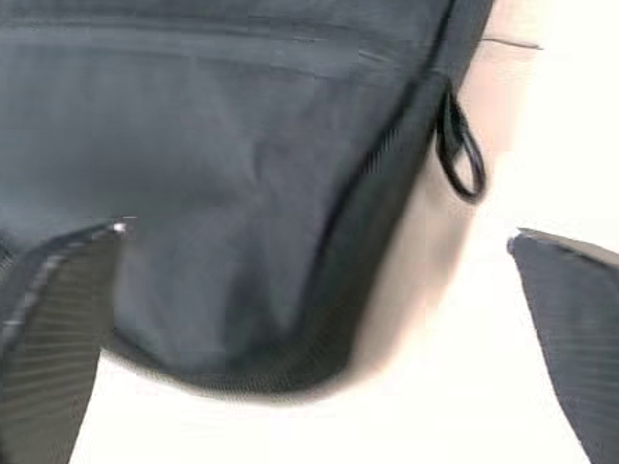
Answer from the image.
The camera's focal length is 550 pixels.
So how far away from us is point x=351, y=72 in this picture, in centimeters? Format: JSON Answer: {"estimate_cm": 15}
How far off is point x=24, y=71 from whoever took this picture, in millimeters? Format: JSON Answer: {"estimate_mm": 206}
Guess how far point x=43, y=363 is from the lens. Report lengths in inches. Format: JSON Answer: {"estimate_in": 3}
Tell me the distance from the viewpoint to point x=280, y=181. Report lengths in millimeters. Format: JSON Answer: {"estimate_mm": 153}
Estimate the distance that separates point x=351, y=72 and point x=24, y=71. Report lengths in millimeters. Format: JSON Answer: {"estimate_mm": 138}
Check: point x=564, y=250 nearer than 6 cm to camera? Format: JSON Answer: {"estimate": false}
